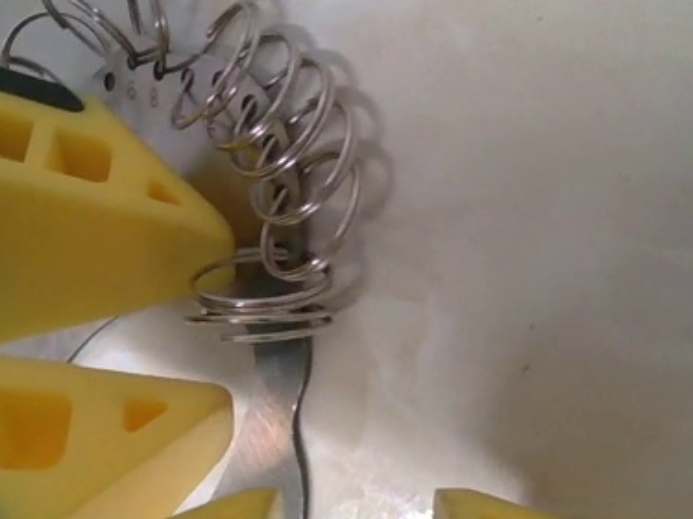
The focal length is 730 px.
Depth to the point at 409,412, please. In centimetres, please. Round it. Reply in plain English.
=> The distance from the camera to the point at 409,412 is 11 centimetres.
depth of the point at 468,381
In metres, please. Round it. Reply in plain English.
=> Measured from the camera, the point at 468,381 is 0.10 metres away.
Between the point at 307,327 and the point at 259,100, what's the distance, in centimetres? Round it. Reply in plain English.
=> A string stretched from the point at 307,327 to the point at 259,100 would measure 4 centimetres.
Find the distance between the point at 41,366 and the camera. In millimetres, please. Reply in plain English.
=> The z-distance from the camera to the point at 41,366 is 93 millimetres.
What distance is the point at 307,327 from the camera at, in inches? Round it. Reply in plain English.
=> The point at 307,327 lies at roughly 5 inches from the camera.
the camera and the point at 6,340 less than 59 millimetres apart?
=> No.
